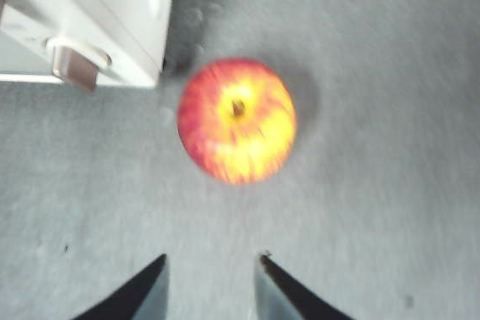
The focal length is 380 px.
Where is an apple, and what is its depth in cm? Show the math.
Location: (237, 122)
Endpoints: (225, 58), (247, 182)
Span in the image = sqrt((247 - 225)**2 + (182 - 58)**2) = 126 px
True span ~ 7.6 cm
Distance from the camera = focal length * true span / span in the image = 380 * 7.6 / 126 = 22.9 cm
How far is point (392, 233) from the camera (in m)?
0.253
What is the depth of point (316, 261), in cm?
26.2
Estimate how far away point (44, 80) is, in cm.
28.9
